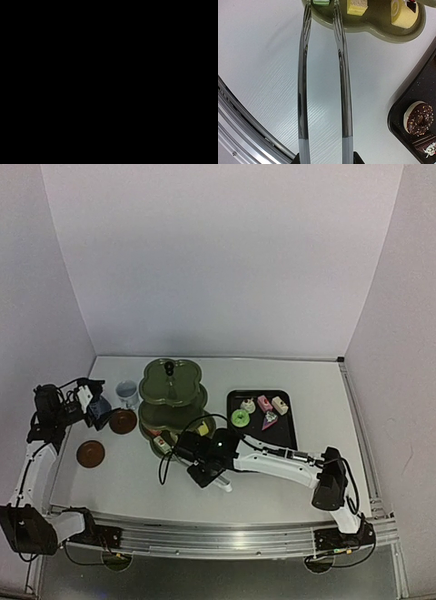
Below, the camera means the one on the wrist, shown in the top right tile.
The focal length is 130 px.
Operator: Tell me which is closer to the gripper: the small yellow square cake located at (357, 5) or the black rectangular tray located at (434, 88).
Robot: The small yellow square cake
